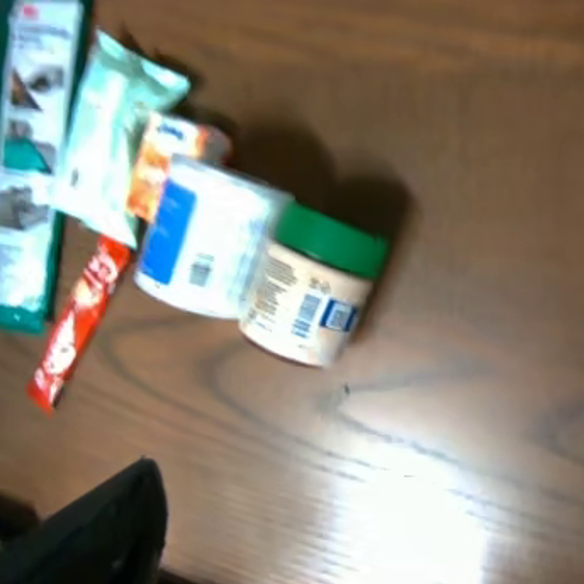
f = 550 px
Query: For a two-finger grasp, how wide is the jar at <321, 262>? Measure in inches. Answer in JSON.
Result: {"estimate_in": 2.5}
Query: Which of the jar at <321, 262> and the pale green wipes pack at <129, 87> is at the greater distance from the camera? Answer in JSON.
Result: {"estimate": "pale green wipes pack"}
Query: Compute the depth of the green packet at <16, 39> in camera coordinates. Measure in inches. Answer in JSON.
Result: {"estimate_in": 16.7}
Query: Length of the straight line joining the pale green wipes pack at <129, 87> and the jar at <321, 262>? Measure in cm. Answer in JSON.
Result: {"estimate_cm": 20.4}
